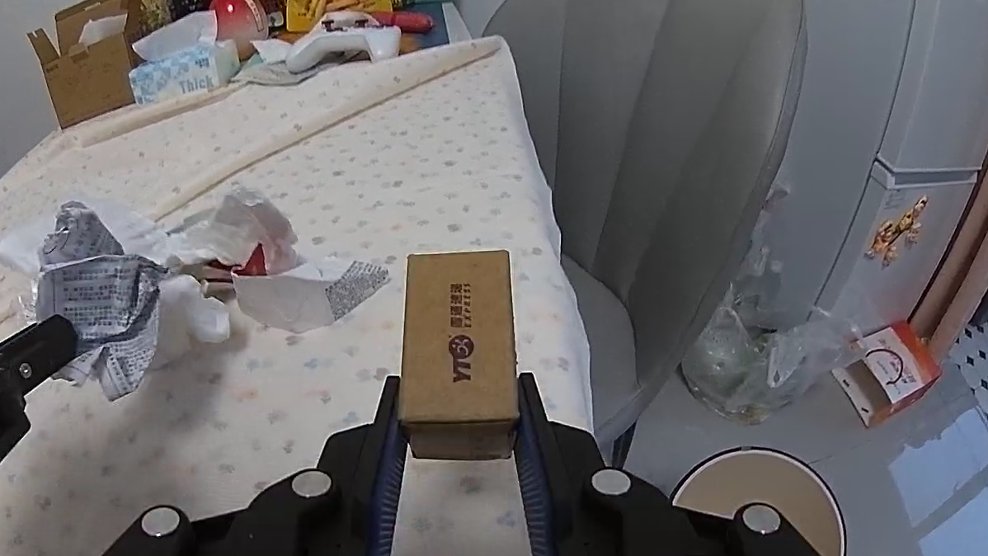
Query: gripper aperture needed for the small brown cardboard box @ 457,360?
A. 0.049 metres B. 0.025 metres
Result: B. 0.025 metres
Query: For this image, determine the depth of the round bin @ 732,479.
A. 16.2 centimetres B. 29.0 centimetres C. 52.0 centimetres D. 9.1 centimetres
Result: C. 52.0 centimetres
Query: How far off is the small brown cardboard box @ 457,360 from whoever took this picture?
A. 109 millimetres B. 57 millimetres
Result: A. 109 millimetres
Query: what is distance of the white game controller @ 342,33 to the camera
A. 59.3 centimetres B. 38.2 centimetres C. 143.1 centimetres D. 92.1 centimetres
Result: A. 59.3 centimetres
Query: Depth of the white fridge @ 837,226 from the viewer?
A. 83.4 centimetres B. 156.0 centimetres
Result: A. 83.4 centimetres
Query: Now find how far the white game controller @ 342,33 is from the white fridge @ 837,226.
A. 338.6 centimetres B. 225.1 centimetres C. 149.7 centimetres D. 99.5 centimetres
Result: D. 99.5 centimetres
